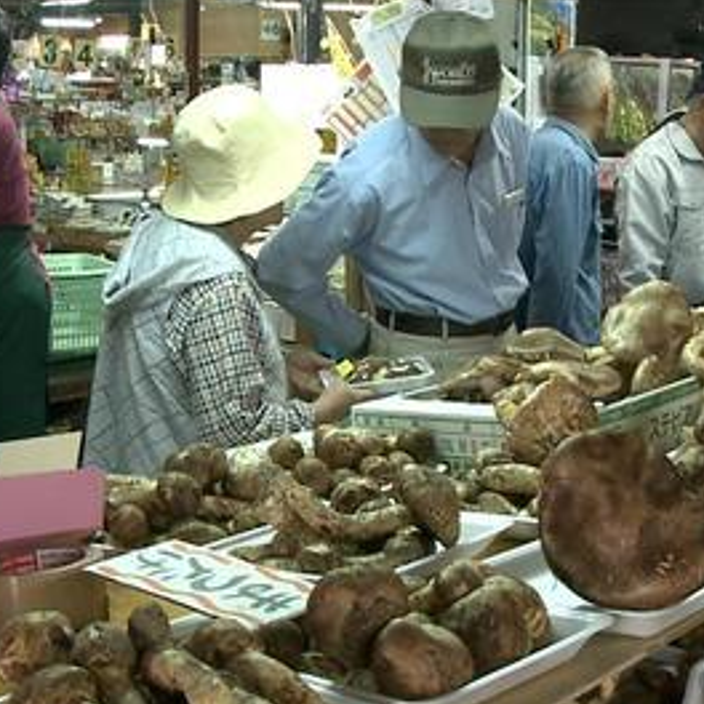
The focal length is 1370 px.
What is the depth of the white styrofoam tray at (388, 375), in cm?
262.3
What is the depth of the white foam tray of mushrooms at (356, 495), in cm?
164.1
